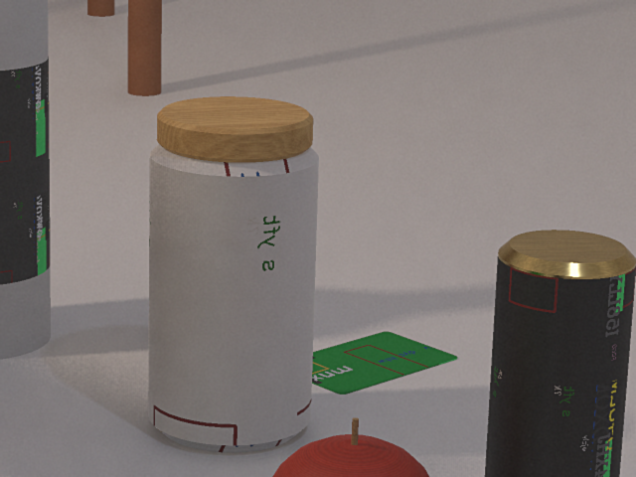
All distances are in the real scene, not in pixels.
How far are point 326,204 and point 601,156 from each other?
26.1cm

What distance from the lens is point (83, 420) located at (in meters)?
0.92

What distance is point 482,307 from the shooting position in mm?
1098

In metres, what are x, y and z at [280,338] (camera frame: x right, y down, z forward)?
(-0.017, 0.045, 0.870)

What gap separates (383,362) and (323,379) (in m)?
0.04

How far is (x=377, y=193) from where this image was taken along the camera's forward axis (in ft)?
4.37

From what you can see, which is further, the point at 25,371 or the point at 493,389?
the point at 25,371

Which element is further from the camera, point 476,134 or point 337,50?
point 337,50

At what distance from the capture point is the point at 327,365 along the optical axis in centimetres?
99.7

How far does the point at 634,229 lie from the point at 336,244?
203 mm

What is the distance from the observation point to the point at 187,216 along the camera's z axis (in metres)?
0.85

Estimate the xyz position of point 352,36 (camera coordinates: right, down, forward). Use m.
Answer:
(0.034, -0.198, 1.904)

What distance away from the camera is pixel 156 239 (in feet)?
2.85

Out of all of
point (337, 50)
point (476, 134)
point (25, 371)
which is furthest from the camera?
point (337, 50)

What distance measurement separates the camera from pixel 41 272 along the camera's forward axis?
3.284 feet

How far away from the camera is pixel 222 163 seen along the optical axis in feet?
2.77

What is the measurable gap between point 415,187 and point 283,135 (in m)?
0.51

